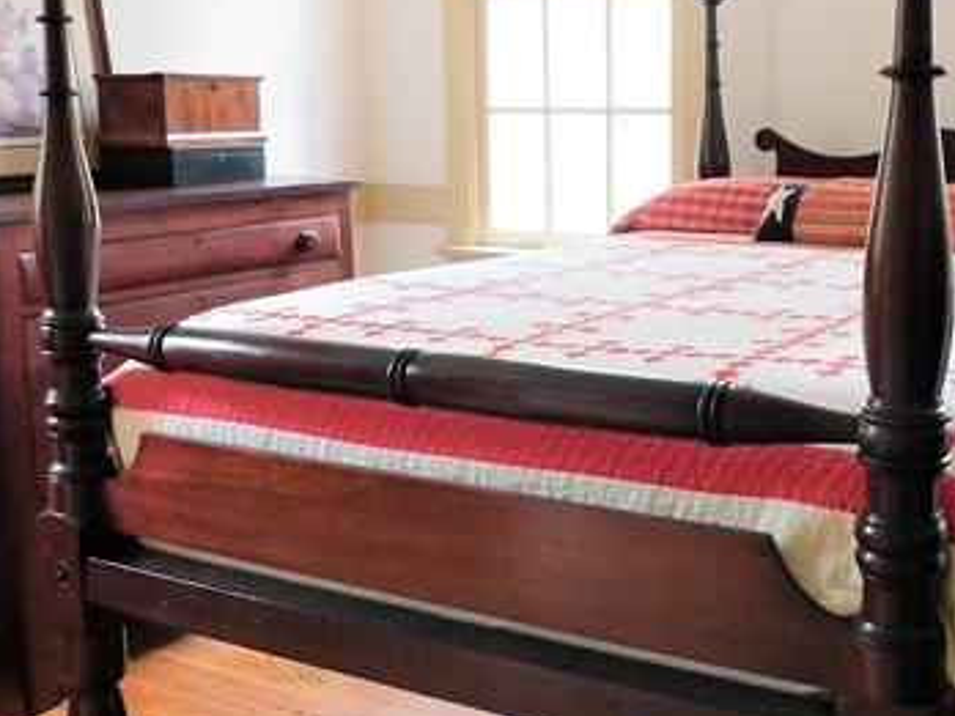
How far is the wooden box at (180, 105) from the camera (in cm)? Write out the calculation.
Opposite edges: (97, 109), (261, 109)
True size ≈ 37.1 cm
Apparent size = 261 - 97 = 164 px
Focal length ≈ 1470 px
Depth = focal length × true size / apparent size = 1470 × 37.1 / 164 = 332.5 cm
